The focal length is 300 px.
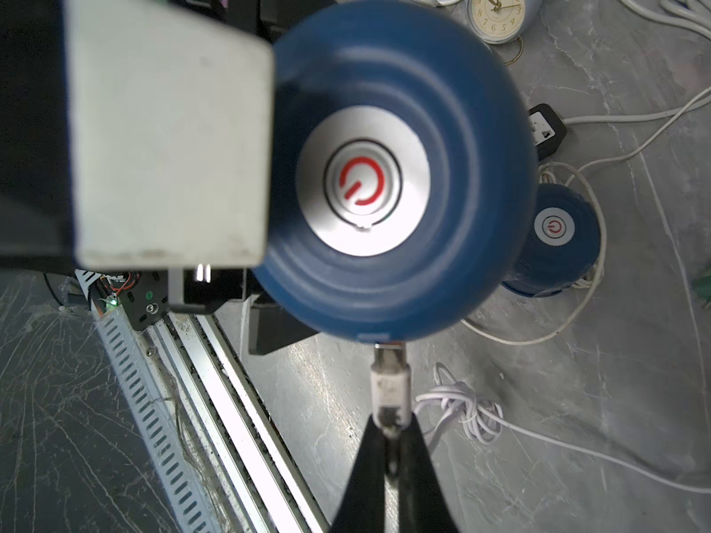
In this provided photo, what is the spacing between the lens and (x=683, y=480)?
0.252m

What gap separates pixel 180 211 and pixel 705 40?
59.5 cm

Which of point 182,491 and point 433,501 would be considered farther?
point 182,491

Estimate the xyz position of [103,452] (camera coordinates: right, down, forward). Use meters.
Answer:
(-0.300, 0.209, 0.395)

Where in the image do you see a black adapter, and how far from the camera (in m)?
(543, 132), 0.321 m

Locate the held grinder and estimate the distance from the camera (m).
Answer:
[395, 175], 0.065 m

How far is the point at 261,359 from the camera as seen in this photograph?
37.6 centimetres

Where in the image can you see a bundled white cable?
(461,406)

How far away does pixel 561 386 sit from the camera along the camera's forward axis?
0.955 feet

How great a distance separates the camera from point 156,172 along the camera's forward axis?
0.042 m

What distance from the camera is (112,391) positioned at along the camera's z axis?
41.1 centimetres

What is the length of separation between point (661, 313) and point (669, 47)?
318 mm

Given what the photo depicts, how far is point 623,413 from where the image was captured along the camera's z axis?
27.4cm

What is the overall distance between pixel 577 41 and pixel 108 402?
746 mm

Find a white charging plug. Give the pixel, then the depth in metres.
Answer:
[389, 383], 0.080 metres

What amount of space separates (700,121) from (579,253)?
0.293 m

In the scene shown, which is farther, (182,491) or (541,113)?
(182,491)

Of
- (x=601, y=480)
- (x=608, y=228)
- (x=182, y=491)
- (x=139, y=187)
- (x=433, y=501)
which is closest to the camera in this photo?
(x=139, y=187)

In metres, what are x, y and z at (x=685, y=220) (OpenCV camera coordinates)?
(0.363, -0.046, 0.292)

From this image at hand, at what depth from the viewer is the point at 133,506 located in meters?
0.372

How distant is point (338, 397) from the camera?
13.55 inches
